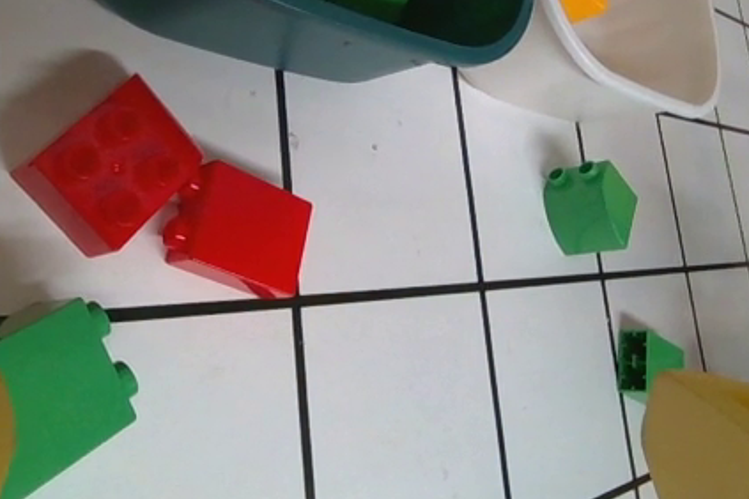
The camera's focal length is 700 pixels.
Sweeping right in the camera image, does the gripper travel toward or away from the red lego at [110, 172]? away from
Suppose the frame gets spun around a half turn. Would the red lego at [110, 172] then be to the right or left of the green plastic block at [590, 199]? right
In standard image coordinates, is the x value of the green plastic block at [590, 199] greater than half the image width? yes
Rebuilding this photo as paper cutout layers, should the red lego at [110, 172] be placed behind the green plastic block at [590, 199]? no
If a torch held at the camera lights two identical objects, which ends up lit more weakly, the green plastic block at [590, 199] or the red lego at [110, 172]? the green plastic block
